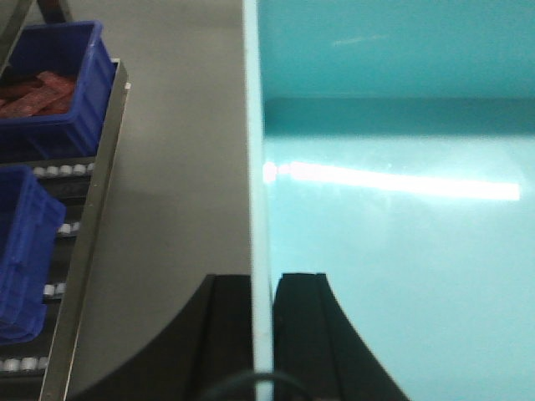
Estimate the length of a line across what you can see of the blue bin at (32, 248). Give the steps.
Physical span ≈ 36.9 cm
Edge pixels: (32, 171), (32, 338)
Span in the image = 338 − 171 = 167 px
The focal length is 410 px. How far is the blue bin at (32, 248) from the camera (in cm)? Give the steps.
Distance = focal length × physical span ÷ span in the image = 410 × 36.9 ÷ 167 = 90.6 cm
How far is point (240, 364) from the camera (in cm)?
8.0
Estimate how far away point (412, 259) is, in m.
0.198
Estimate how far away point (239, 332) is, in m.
0.088
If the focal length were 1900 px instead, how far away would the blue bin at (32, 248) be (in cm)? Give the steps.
Distance = focal length × physical span ÷ span in the image = 1900 × 36.9 ÷ 167 = 419.8 cm
